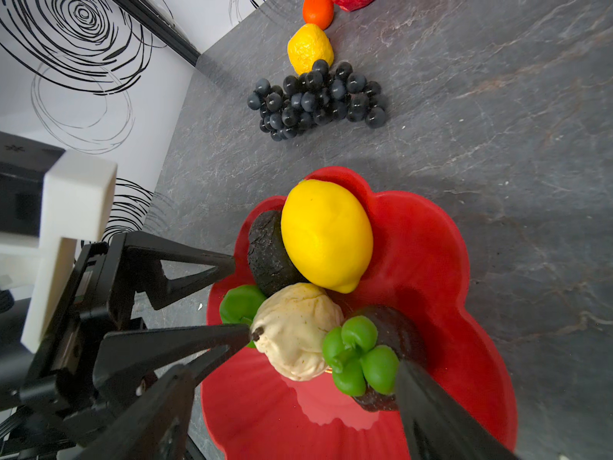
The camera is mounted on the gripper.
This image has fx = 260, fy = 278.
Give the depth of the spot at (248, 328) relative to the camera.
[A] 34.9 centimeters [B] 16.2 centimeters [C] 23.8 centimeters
[B] 16.2 centimeters
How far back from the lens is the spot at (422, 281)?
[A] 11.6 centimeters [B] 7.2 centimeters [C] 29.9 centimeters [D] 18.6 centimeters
[D] 18.6 centimeters
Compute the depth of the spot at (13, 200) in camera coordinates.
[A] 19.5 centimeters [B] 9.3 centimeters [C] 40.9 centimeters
[B] 9.3 centimeters
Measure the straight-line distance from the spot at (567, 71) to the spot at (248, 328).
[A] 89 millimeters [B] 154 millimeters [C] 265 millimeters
[C] 265 millimeters
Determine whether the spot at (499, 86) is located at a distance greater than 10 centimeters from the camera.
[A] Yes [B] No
[A] Yes
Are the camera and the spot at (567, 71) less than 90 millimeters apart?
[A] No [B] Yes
[A] No
